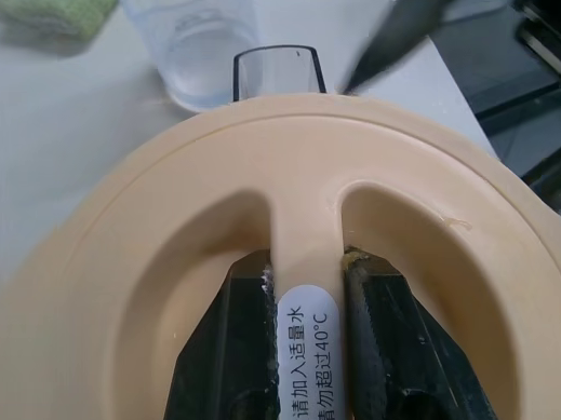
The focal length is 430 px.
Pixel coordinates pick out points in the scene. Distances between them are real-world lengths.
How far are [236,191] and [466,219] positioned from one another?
0.05 m

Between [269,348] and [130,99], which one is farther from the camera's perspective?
[130,99]

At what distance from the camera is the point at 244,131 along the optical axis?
0.346 ft

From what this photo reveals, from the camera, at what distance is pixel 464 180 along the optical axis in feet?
0.34

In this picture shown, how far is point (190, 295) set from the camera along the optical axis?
0.11 meters

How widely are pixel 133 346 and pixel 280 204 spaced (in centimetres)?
4.6

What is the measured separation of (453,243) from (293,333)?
0.145 ft

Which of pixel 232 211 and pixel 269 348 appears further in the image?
pixel 232 211

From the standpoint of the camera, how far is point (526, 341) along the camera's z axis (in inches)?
3.45

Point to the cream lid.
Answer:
(437, 280)

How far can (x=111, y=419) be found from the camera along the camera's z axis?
0.283 ft

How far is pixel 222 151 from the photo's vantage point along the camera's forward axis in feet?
0.34

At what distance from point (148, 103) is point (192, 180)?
291 millimetres

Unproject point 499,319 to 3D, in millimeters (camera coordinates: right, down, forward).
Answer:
(47, 23, 91)

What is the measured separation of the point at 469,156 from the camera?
10.7cm

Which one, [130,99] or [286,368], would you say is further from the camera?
[130,99]

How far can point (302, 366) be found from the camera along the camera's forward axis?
7.7cm

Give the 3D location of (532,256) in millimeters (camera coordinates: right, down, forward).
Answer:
(55, 10, 95)
